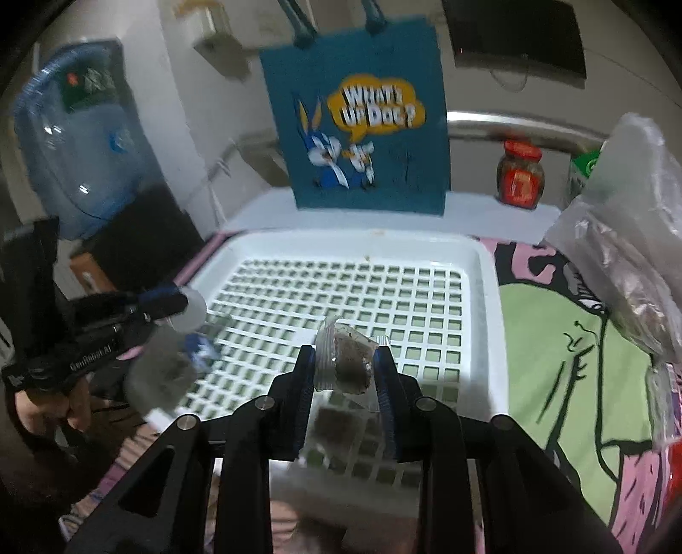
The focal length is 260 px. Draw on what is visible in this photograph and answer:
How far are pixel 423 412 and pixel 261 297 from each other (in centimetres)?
22.7

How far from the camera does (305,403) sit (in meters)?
0.084

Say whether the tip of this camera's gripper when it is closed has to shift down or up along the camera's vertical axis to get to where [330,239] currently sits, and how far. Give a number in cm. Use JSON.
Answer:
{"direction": "up", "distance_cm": 8.8}

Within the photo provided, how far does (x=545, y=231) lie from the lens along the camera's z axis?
283mm

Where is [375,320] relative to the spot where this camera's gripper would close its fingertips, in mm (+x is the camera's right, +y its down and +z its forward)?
(27, -8, 91)

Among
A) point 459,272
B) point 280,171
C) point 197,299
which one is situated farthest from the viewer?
point 280,171

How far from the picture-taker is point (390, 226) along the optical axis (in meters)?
0.354

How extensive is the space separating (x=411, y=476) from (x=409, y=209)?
0.344 meters

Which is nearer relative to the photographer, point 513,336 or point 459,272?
point 513,336

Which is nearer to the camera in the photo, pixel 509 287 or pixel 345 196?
pixel 509 287

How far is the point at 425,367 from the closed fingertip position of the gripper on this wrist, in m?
0.080

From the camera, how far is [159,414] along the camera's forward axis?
0.497ft

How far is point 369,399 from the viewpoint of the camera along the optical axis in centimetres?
12.6

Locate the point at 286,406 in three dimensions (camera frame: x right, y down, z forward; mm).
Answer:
(-18, 39, 77)

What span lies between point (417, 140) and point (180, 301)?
1.109 ft

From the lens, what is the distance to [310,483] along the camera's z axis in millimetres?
129

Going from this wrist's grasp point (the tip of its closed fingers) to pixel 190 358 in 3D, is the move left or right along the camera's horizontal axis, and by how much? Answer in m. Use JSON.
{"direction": "left", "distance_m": 0.136}

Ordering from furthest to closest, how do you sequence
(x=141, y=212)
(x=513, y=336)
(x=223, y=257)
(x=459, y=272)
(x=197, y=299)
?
(x=141, y=212), (x=223, y=257), (x=459, y=272), (x=197, y=299), (x=513, y=336)

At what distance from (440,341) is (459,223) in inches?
8.13

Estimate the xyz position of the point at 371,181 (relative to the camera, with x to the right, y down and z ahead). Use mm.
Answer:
(44, -160, 376)

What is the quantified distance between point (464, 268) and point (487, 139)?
275mm

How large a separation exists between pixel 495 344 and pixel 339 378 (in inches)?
4.35

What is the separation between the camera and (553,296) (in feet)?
0.664

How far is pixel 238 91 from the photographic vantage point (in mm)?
437

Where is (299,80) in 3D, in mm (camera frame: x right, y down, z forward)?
(-65, -306, 296)

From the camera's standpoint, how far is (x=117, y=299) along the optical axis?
0.164 meters

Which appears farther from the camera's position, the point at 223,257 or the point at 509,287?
the point at 223,257
